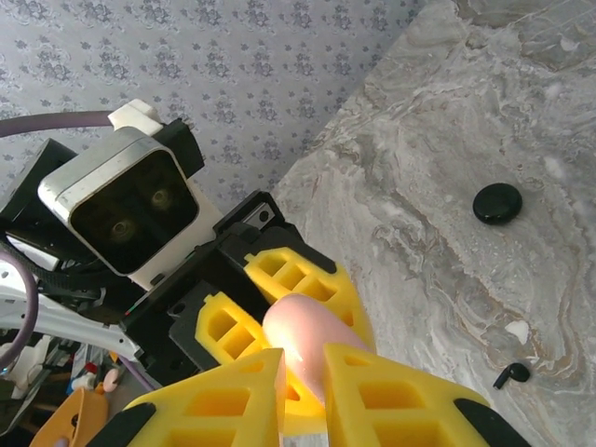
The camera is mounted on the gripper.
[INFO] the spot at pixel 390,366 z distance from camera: 3.0 in
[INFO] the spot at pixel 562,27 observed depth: 17.9 in
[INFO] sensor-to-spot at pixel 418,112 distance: 22.3 in
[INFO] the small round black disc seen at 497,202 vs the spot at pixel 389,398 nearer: the spot at pixel 389,398
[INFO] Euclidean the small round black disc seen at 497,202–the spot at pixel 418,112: 9.3 in
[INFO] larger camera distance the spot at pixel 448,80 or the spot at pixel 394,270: the spot at pixel 448,80
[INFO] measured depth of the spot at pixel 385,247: 19.1 in
